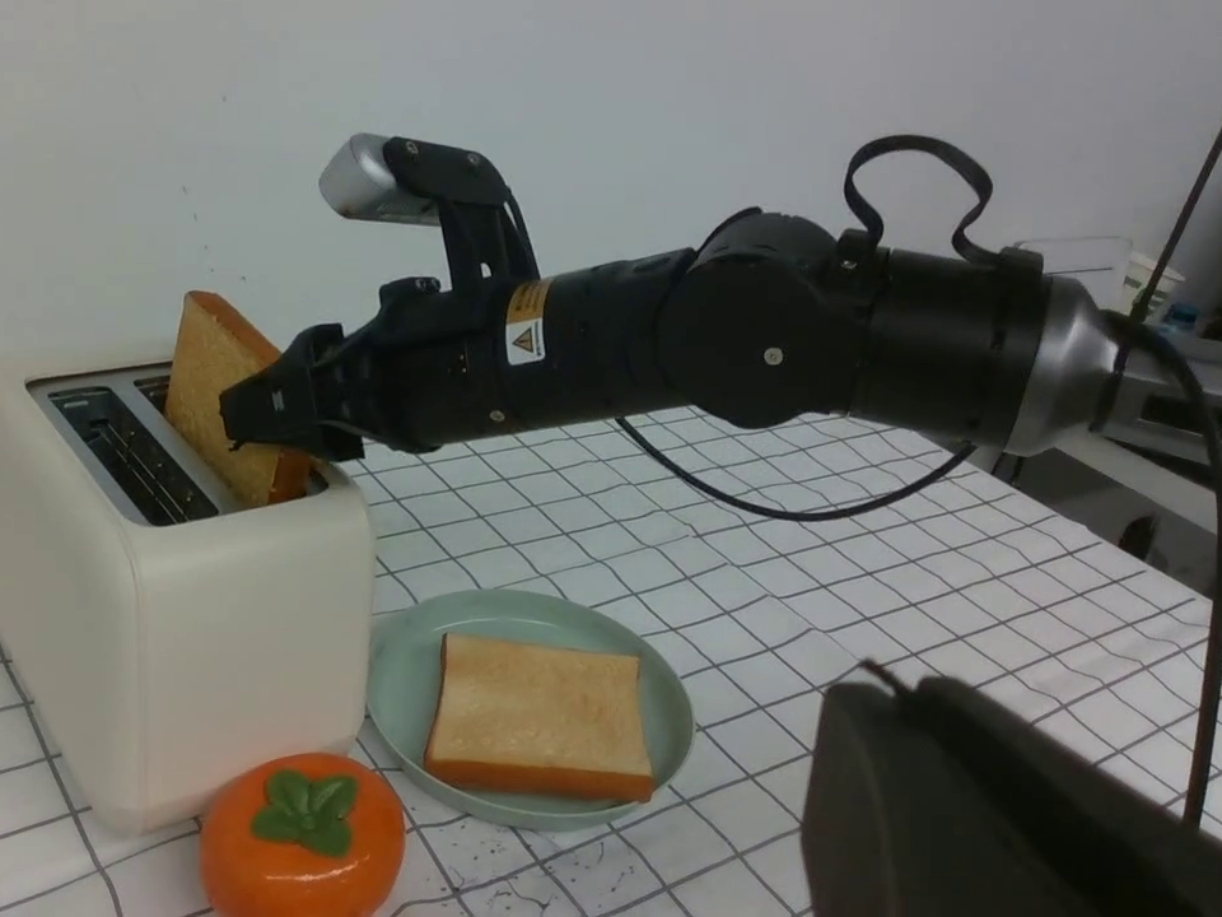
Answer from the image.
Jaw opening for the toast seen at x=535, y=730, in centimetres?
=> 10.8 cm.
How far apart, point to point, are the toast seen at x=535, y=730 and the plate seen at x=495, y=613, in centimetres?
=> 13.4 cm.
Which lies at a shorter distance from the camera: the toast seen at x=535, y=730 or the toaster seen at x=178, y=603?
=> The toaster.
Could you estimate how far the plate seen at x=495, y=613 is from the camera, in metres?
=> 0.710 m.
